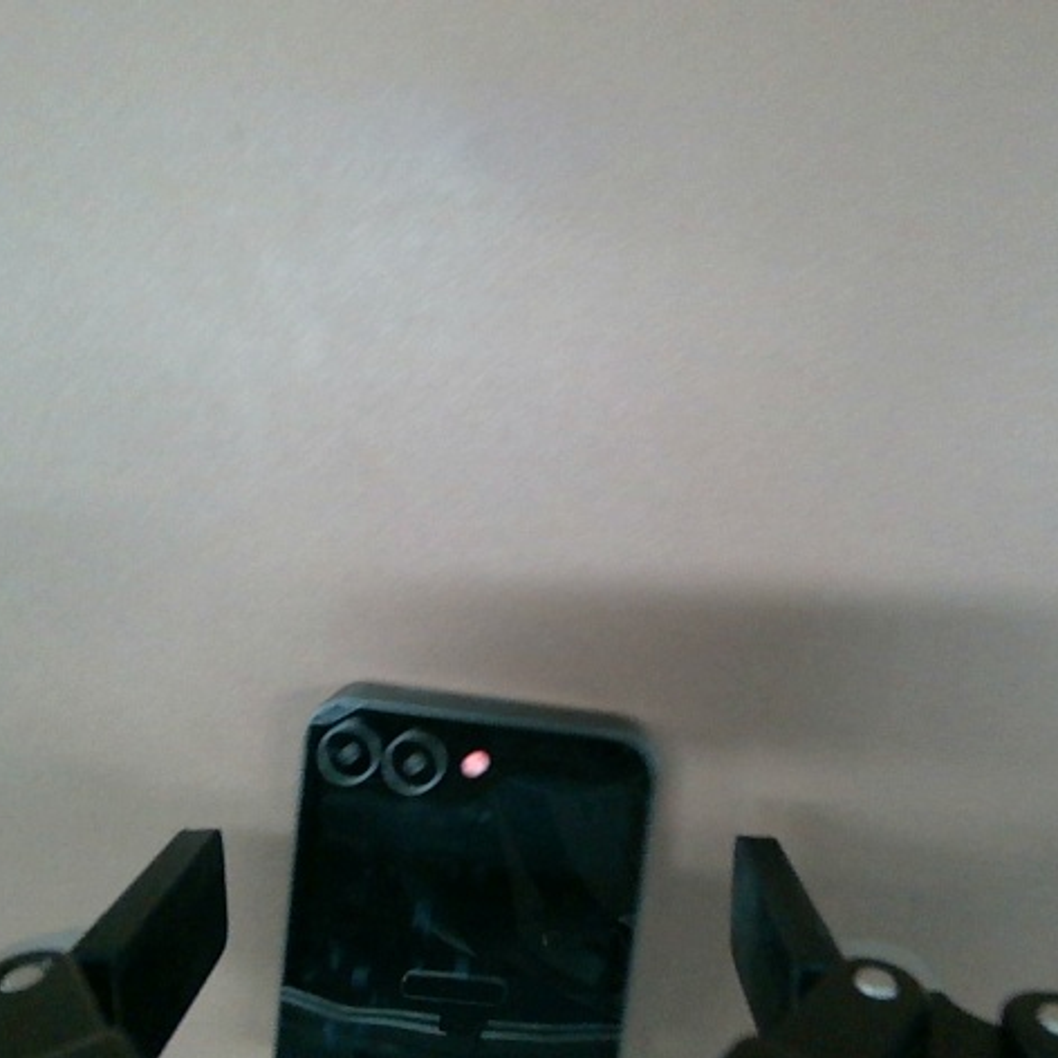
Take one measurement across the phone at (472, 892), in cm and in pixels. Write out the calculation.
Real size ≈ 7.0 cm
Endpoints: (294, 875), (638, 909)
Size in pixels = √((638 - 294)² + (909 - 875)²) = 346 px
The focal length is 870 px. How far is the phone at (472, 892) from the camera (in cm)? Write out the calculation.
Distance from the camera = focal length × real size / size in pixels = 870 × 7.0 / 346 = 17.6 cm
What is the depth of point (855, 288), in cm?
17.4
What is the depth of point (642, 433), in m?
0.179
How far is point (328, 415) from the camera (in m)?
0.182
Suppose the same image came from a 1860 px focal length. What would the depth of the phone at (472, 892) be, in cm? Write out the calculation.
Distance from the camera = focal length × real size / size in pixels = 1860 × 7.0 / 346 = 37.6 cm
